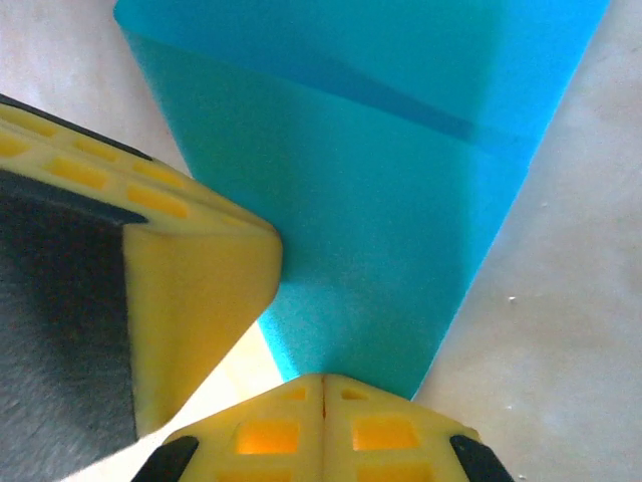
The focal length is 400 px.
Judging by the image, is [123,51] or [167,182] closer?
[167,182]

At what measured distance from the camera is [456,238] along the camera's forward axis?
67 millimetres

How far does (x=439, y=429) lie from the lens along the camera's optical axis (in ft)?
0.215

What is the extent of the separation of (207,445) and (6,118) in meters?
0.065

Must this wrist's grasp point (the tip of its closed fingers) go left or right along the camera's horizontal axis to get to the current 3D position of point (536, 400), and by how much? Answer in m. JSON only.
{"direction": "right", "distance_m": 0.037}

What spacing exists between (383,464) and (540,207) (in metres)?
0.046

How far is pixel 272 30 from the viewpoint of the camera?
0.078 m

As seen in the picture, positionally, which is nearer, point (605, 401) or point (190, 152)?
point (605, 401)

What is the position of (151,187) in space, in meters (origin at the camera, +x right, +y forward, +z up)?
(-0.029, 0.068, 0.010)

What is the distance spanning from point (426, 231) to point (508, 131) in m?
0.020

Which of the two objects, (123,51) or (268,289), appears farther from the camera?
(123,51)

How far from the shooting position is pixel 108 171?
6.3 centimetres

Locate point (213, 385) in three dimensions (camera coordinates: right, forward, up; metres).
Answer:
(-0.033, 0.118, -0.042)

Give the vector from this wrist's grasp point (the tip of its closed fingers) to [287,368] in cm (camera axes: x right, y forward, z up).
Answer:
(-0.9, 0.4, 0.5)

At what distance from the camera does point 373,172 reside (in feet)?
0.236

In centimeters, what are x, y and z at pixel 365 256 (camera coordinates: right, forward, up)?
(0.9, 7.7, -0.2)

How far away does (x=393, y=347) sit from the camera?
80 mm

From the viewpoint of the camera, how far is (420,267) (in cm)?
7.2

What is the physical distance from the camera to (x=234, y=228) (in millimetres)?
70

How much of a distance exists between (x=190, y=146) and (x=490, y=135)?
71 mm

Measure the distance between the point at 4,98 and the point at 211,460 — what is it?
7.9 centimetres

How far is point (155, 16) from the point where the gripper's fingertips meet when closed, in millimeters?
100

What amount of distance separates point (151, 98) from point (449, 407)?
0.105 meters

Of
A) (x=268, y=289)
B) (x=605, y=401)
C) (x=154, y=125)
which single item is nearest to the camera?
(x=605, y=401)

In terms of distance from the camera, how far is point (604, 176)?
5.7cm

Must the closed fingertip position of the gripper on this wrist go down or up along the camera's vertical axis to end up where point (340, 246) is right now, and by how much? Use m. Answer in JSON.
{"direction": "up", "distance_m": 0.035}

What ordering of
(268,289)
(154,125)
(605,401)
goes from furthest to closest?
(154,125) → (268,289) → (605,401)
